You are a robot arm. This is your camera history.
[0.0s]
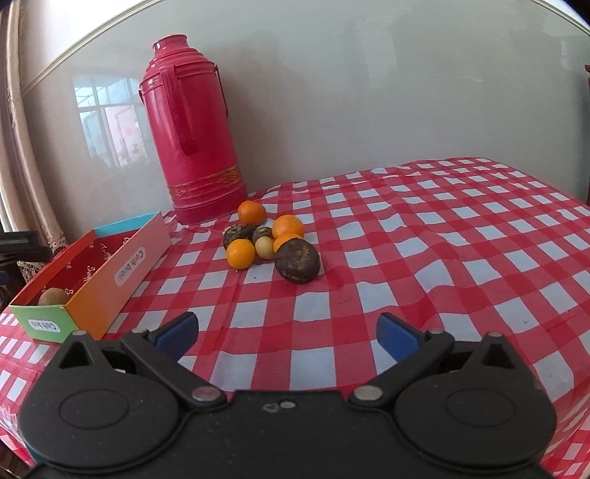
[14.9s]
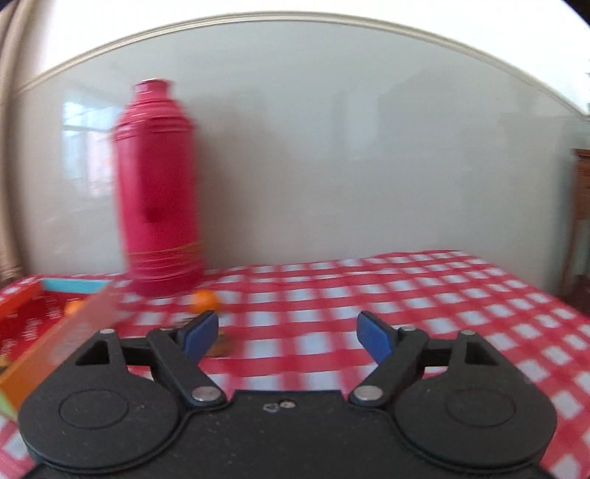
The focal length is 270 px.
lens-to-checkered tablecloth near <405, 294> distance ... 38.6 centimetres.
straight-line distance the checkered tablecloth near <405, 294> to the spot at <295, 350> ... 20.5 centimetres.
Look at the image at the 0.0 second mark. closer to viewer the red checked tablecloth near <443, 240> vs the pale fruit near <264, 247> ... The red checked tablecloth.
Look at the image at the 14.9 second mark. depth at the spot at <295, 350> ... 28.1 centimetres.
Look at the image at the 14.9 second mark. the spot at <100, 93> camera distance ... 43.4 centimetres.
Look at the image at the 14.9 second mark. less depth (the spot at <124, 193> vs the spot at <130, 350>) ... The spot at <130, 350>.
